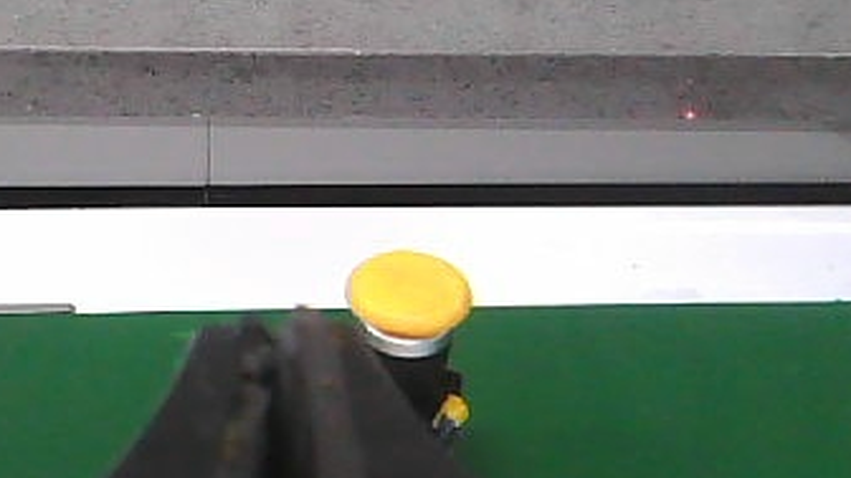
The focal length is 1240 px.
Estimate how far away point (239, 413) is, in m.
0.099
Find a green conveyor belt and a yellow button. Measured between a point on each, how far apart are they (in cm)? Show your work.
Green conveyor belt: pixel (758, 466), depth ≈ 41.2 cm
Yellow button: pixel (409, 292), depth ≈ 37.1 cm
Difference across the image ≈ 13.5 cm
Depth difference = 41.2 − 37.1 = 4.1 cm
Distance = √(difference across the image² + depth difference²) = √(13.5² + 4.1²) = 14.1 cm
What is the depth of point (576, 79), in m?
0.631
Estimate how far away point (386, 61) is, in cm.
62.1
